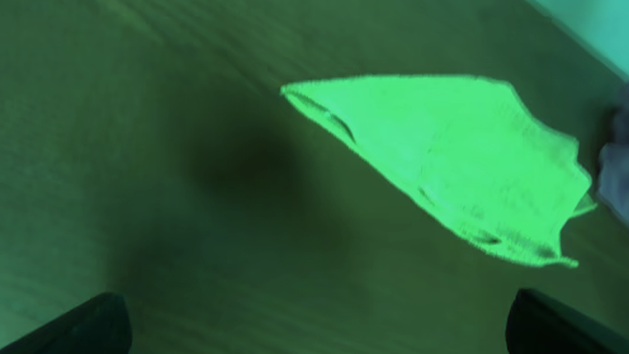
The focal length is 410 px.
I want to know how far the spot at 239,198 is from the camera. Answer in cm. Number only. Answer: 26.8
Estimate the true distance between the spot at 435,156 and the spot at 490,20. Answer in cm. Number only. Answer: 23.7
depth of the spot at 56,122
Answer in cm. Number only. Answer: 22.6
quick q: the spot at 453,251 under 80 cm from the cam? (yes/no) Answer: yes
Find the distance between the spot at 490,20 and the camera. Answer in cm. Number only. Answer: 49.0
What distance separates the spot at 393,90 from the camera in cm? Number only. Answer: 35.3
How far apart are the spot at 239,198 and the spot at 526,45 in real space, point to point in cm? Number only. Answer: 44.4
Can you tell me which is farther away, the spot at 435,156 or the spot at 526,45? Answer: spot at 526,45
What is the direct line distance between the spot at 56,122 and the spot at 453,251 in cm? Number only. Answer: 30.3
